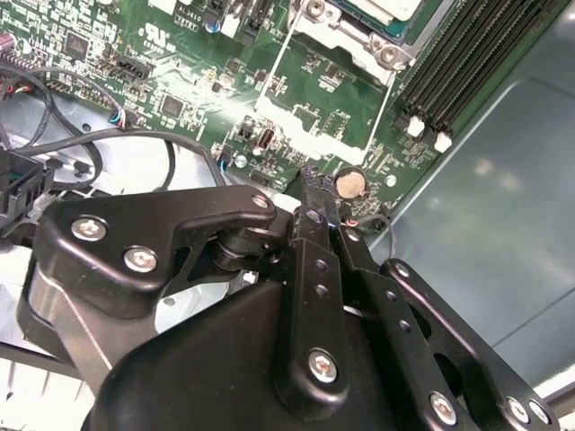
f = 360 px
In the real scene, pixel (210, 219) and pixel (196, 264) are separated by 17 millimeters, point to point.
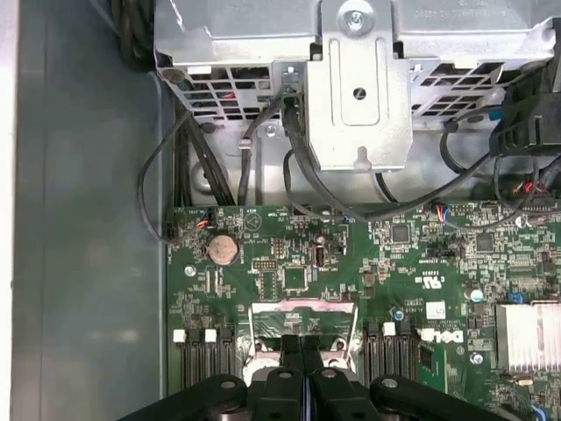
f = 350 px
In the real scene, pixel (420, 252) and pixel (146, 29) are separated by 212 millimeters, point to point.
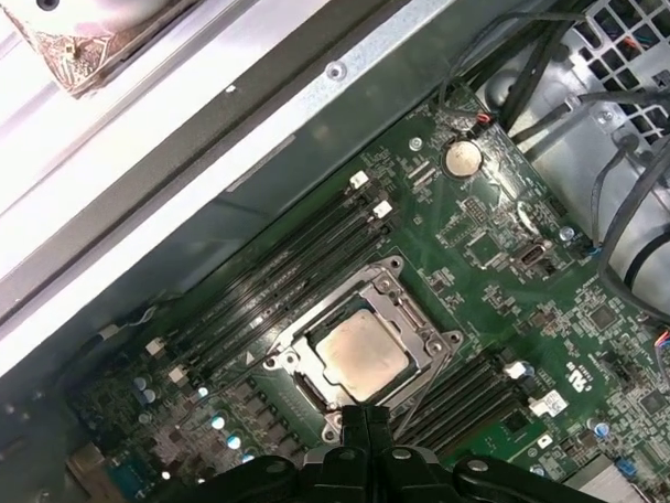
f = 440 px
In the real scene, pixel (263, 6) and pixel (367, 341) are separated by 219 millimeters, point to point.
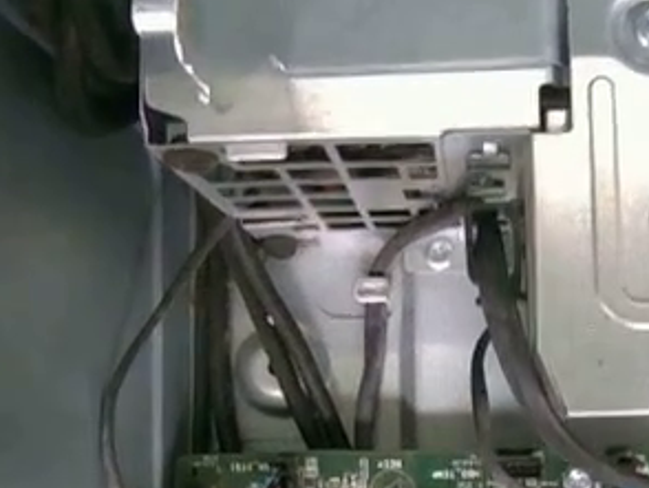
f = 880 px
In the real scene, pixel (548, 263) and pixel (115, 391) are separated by 108 millimeters, point to point.
